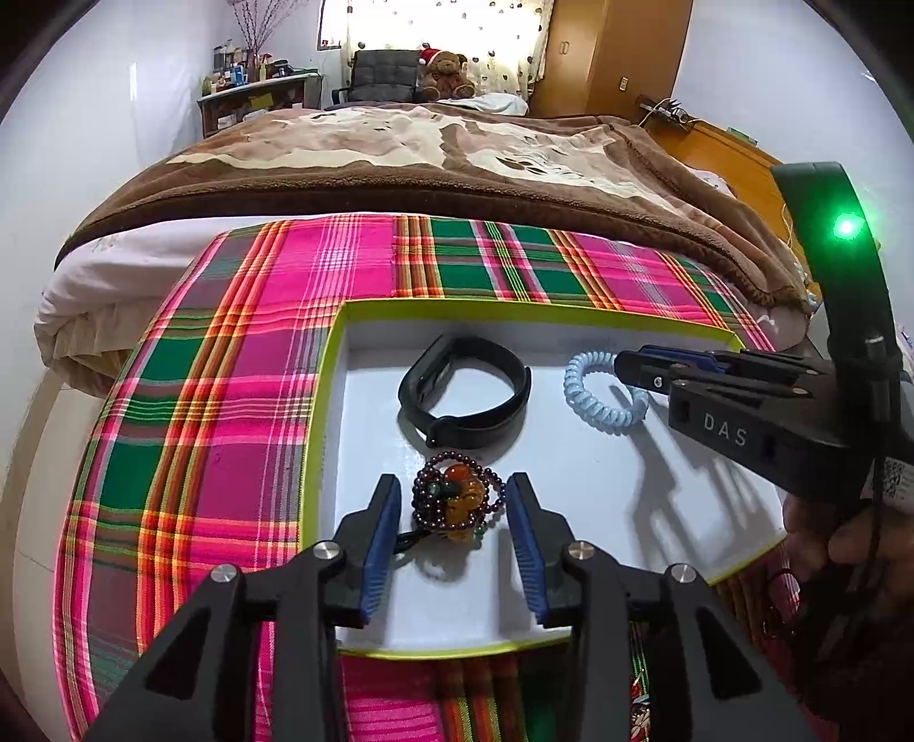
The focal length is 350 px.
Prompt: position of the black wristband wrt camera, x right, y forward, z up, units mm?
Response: 8, 143, -16

